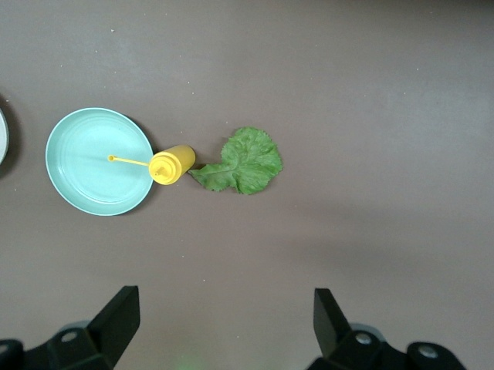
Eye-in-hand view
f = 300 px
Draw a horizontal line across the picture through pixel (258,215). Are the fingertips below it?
Yes.
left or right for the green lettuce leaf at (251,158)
Right, no doubt.
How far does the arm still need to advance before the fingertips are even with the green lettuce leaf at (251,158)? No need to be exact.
40 cm along the approach axis.
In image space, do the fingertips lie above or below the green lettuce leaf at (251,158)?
In the photo, the fingertips are below the green lettuce leaf at (251,158).
